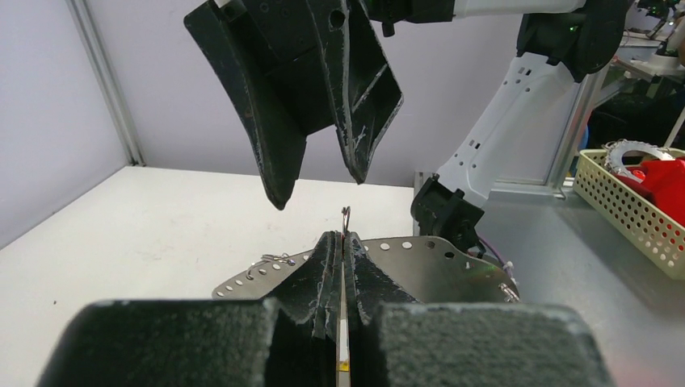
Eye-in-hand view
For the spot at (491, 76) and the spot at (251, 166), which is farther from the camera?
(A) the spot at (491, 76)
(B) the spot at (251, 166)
(B) the spot at (251, 166)
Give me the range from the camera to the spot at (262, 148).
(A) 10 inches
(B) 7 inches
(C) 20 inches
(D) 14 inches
(B) 7 inches
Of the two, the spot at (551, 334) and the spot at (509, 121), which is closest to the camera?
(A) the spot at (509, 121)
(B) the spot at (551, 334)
(B) the spot at (551, 334)
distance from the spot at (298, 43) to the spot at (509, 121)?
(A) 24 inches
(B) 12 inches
(B) 12 inches
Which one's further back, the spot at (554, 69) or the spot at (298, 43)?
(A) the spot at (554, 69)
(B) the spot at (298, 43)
(A) the spot at (554, 69)
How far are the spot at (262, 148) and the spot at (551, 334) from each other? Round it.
7 inches.
